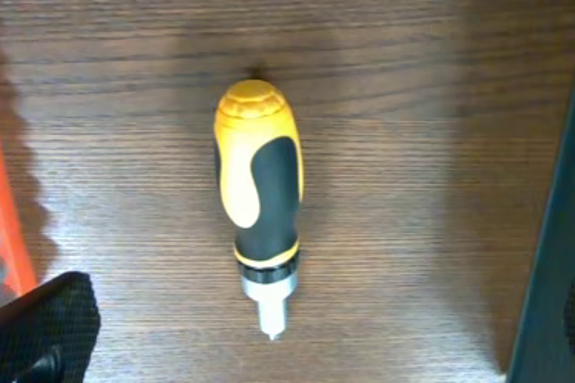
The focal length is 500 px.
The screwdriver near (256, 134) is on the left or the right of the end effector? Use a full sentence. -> Aligning the TCP with the screwdriver requires a shift to the left.
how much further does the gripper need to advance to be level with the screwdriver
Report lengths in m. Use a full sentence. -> The gripper's remaining advance to be level with the screwdriver is 0.069 metres.
